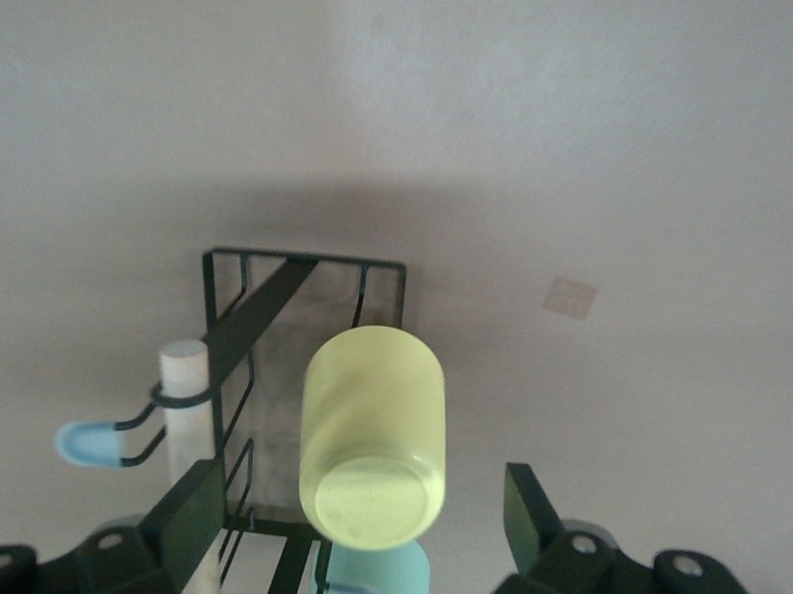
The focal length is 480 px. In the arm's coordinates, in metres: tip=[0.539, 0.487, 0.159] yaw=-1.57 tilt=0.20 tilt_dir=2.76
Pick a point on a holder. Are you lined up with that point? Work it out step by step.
Holder: at (305, 262)
Going straight down, the gripper lands at: (380, 408)
Offset right in the image ≈ -0.058 m
Offset up in the image ≈ 0.039 m
Image right, in the arm's axes = (cos(yaw), sin(yaw)) = (cos(-1.57), sin(-1.57)) = (0.001, -1.000)
Image up, in the arm's axes = (-sin(yaw), cos(yaw)) = (1.000, 0.001)
Move = offset right × image right + offset up × image up = -0.058 × (0.001, -1.000) + 0.039 × (1.000, 0.001) = (0.039, 0.058) m
Goal = tip + move = (0.539, 0.487) + (0.039, 0.058) = (0.578, 0.545) m
Distance to move = √(0.039² + 0.058²) = 0.070 m
Lined up (within 0.02 m)? 0.070 ≥ 0.02, so no
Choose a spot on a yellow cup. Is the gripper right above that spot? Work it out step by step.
Yellow cup: at (372, 427)
Going straight down, the gripper lands at: (380, 408)
Offset right in the image ≈ -0.003 m
Offset up in the image ≈ -0.004 m
Image right, in the arm's axes = (cos(yaw), sin(yaw)) = (cos(-1.57), sin(-1.57)) = (0.001, -1.000)
Image up, in the arm's axes = (-sin(yaw), cos(yaw)) = (1.000, 0.001)
Move = offset right × image right + offset up × image up = -0.003 × (0.001, -1.000) + (-0.004) × (1.000, 0.001) = (-0.004, 0.003) m
Goal = tip + move = (0.539, 0.487) + (-0.004, 0.003) = (0.535, 0.490) m
Distance to move = √((-0.004)² + 0.003²) = 0.005 m
Lined up (within 0.02 m)? 0.005 < 0.02, so yes
